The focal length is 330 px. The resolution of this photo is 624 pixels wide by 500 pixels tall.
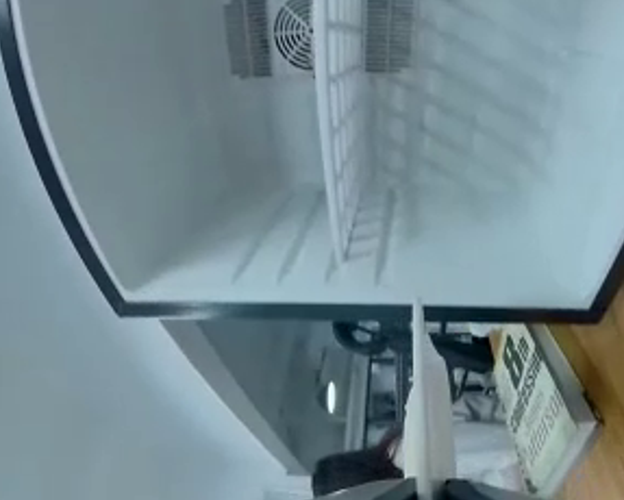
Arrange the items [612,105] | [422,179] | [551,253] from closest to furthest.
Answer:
1. [612,105]
2. [551,253]
3. [422,179]

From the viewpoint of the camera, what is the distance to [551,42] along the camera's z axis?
0.269 m

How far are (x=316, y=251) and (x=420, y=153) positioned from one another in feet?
0.601

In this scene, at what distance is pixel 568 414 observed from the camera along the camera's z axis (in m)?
0.227

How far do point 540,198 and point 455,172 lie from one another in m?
0.109

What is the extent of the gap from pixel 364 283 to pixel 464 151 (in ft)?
0.728

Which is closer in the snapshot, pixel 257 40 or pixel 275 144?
pixel 257 40

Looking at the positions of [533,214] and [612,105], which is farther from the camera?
[533,214]

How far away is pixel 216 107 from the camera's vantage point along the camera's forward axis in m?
0.406

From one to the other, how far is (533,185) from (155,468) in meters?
4.069

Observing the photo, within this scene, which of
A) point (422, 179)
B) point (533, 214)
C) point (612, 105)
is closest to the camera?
point (612, 105)

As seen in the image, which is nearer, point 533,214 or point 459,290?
point 459,290

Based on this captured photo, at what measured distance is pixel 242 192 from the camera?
437 mm

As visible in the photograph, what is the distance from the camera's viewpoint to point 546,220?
0.934ft

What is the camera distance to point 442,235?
0.305 metres

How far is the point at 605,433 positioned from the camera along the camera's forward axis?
0.195m

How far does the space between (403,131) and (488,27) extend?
0.146 metres

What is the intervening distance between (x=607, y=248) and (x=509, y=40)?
0.808 feet

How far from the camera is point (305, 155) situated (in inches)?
16.45

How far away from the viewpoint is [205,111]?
402mm

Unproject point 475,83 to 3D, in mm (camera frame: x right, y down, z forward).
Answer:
(161, -190, 323)

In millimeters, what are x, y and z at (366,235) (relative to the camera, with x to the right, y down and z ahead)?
(51, -14, 319)

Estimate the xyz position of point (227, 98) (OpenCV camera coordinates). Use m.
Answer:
(-0.104, -0.175, 0.402)
